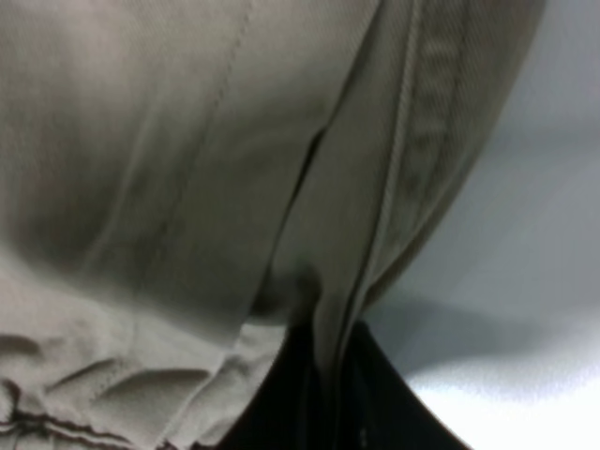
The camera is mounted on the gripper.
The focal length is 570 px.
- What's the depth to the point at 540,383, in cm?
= 10.4
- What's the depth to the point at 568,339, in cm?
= 9.9
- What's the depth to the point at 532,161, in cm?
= 8.9
